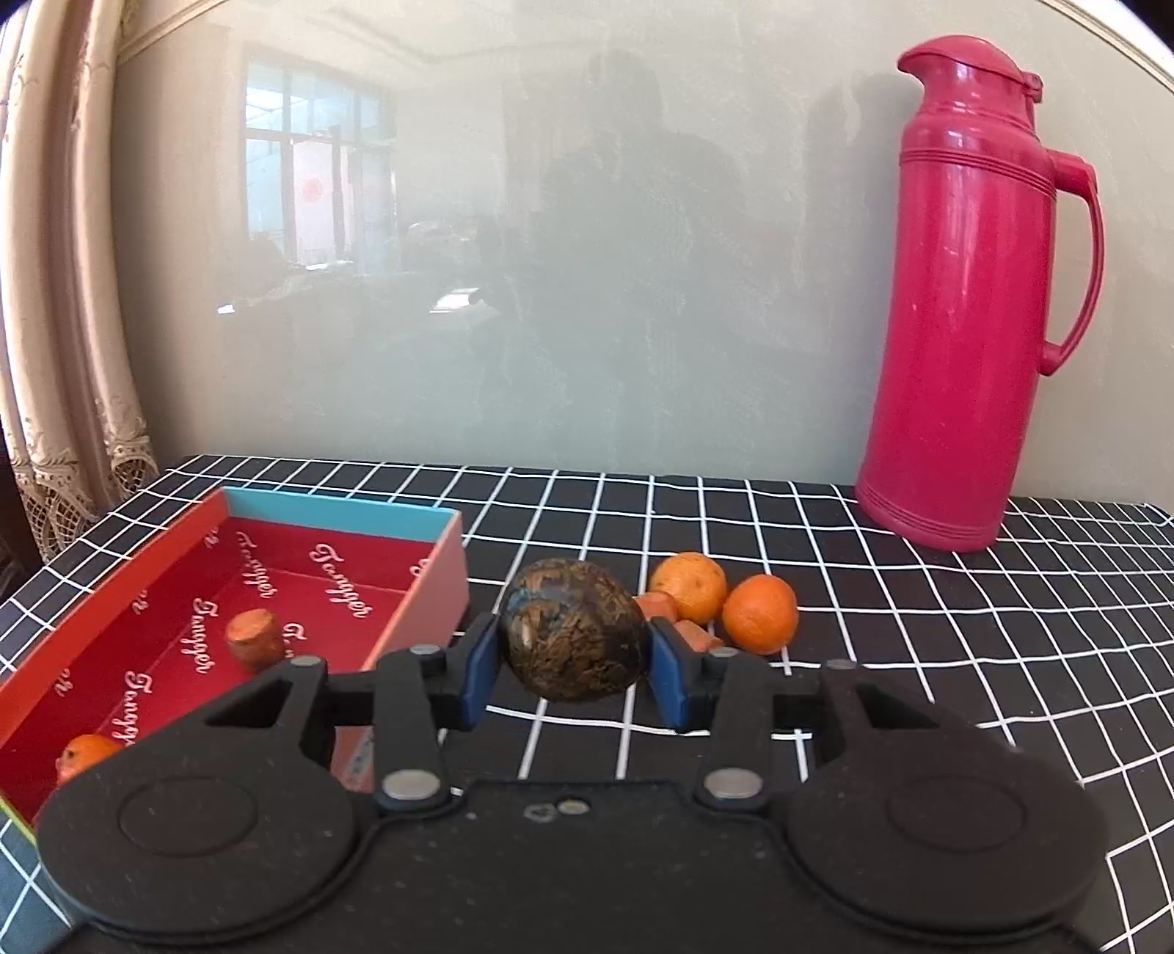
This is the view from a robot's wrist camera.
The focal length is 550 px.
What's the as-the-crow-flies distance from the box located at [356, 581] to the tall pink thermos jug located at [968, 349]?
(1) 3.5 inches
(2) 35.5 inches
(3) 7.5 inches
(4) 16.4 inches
(4) 16.4 inches
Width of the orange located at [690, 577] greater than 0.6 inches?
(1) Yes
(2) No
(1) Yes
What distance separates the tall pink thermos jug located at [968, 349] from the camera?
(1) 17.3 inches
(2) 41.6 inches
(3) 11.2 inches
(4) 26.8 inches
(3) 11.2 inches
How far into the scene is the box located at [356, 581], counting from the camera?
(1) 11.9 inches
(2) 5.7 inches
(1) 11.9 inches
